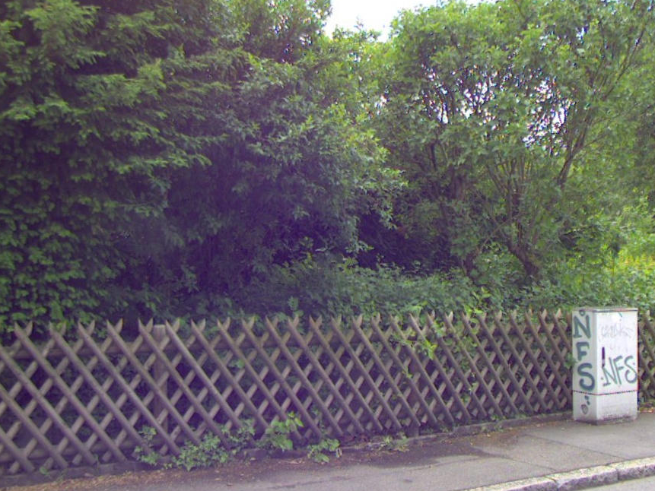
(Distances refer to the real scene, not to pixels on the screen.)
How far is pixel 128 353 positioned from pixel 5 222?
148 centimetres

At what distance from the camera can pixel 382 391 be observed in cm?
662

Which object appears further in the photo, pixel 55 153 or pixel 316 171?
pixel 316 171

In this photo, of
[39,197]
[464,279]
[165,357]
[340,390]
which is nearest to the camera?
[39,197]

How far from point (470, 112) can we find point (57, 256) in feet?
16.2

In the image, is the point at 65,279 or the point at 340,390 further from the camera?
the point at 340,390

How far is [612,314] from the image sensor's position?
25.3 ft

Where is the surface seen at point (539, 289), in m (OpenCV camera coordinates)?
(2.31, 0.47, 8.27)

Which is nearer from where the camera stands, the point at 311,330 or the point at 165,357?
the point at 165,357

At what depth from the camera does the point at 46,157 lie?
5139 mm

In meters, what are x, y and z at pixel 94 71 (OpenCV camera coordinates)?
(-1.43, -1.02, 4.57)

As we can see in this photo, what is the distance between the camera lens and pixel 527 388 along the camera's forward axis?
7.56 meters

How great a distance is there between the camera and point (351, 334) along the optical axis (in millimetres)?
6410

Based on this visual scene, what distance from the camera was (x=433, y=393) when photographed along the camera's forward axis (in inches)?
272

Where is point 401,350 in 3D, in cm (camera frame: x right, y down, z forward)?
(66, 92, 680)

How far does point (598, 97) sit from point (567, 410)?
12.8 ft

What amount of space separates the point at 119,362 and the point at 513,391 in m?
3.88

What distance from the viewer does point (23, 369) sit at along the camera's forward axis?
16.4 feet

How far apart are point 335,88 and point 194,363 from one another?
8.39ft

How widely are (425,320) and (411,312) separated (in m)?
0.14

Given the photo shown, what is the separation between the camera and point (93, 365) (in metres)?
5.85

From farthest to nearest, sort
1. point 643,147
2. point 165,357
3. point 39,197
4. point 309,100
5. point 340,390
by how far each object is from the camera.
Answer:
point 643,147, point 340,390, point 309,100, point 165,357, point 39,197

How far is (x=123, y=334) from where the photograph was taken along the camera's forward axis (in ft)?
20.1
